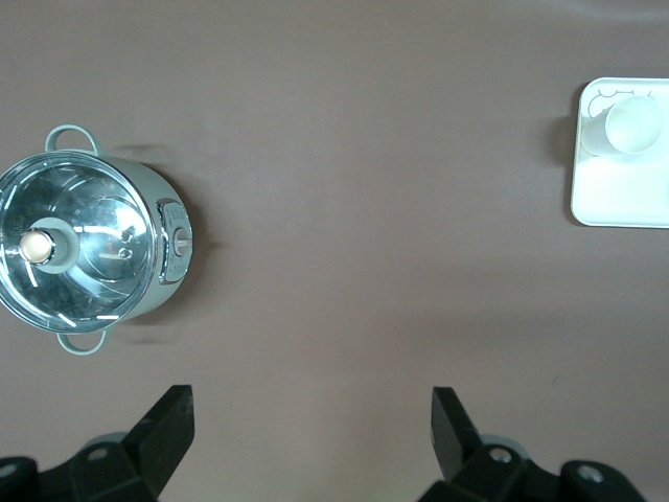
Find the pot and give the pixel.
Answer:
[85, 254]

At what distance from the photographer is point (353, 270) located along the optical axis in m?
0.655

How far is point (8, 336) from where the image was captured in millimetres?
688

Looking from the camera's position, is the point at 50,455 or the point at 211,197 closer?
the point at 211,197

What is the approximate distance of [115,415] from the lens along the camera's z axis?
69.3 cm

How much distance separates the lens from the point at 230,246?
0.659 m

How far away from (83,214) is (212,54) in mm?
318

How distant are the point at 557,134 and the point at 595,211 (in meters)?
0.133

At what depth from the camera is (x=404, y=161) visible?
63.6cm

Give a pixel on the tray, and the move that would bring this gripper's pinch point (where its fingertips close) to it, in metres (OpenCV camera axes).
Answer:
(617, 200), offset (0.443, -0.148, 0.458)

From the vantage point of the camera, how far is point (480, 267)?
646 millimetres

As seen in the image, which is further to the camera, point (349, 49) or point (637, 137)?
point (349, 49)

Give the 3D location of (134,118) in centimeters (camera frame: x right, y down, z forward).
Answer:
(-32.7, -22.0, 64.6)

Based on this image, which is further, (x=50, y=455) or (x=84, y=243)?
(x=50, y=455)

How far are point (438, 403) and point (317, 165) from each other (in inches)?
21.31

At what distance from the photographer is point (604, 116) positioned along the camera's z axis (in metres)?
0.541

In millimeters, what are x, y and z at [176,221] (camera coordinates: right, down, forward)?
(-229, -49, 573)

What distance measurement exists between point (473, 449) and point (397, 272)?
54.3cm

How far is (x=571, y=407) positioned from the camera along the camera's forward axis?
0.661m
